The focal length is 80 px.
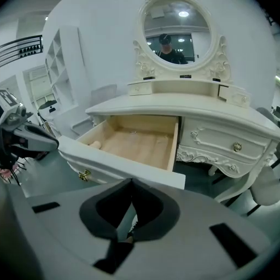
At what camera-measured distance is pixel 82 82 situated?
0.738m

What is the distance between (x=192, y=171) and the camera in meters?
0.791

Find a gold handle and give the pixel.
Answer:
(84,174)

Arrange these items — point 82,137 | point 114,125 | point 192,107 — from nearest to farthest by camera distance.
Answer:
point 192,107 < point 82,137 < point 114,125

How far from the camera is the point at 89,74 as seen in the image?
0.734m

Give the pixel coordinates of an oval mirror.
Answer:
(177, 30)

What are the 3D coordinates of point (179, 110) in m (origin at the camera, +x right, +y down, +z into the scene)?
(0.118, -0.085, 0.226)

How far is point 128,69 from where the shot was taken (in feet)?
1.828

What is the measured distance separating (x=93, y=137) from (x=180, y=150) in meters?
0.358

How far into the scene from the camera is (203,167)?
31.56 inches

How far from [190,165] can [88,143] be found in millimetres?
996

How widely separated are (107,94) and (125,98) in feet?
1.289

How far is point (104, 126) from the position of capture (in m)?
0.356

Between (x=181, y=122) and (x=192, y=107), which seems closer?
(x=192, y=107)

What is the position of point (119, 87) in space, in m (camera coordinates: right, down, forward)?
(-0.187, -0.497, 0.686)

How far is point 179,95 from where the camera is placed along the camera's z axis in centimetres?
39.0

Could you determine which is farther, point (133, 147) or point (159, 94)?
point (159, 94)

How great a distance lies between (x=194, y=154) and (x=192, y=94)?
343mm

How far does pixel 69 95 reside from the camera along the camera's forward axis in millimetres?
1083
